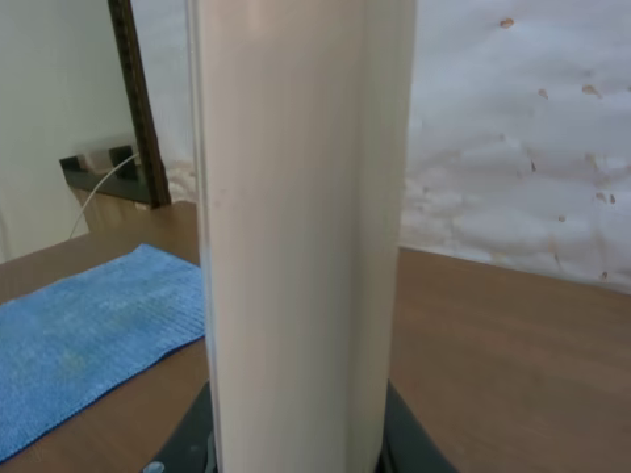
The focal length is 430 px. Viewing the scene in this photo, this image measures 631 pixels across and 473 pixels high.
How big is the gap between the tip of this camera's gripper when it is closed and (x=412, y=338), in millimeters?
307

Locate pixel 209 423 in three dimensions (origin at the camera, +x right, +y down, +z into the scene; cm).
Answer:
(-1.6, 2.9, 6.5)

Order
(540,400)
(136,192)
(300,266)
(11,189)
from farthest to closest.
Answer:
1. (11,189)
2. (136,192)
3. (540,400)
4. (300,266)

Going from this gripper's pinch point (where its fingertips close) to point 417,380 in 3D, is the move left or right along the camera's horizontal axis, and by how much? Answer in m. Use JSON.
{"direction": "right", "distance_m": 0.083}

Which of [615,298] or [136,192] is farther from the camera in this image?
[136,192]

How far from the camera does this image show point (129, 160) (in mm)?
1279

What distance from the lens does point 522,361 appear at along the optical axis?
342 millimetres

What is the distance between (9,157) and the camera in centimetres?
145.9

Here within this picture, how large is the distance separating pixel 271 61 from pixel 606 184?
43.8 centimetres

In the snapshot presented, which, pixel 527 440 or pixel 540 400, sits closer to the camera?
pixel 527 440

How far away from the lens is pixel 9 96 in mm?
1431

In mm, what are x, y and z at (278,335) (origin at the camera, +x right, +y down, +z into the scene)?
(-5, 13, 55)

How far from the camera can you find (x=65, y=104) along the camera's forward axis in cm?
156.2

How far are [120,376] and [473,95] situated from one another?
43.9 centimetres

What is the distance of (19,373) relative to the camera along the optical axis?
1.314ft

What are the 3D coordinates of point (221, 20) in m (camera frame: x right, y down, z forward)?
(-0.011, -0.024, 0.048)

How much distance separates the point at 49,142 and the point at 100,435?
1566 mm

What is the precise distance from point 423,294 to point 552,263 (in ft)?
0.44

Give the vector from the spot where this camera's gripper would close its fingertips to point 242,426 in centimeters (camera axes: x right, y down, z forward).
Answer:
(-0.5, -0.5, -4.1)

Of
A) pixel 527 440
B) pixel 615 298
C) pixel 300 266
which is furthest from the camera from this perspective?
pixel 615 298

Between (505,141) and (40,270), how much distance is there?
0.68 m

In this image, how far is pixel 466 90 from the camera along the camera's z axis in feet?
1.49

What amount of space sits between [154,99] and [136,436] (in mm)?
771

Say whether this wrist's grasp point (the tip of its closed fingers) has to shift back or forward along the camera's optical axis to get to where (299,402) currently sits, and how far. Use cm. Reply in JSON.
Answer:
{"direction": "back", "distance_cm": 4.2}

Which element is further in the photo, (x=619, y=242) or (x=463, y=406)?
(x=619, y=242)

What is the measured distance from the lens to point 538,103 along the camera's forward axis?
1.353ft

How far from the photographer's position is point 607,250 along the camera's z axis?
41.1 centimetres
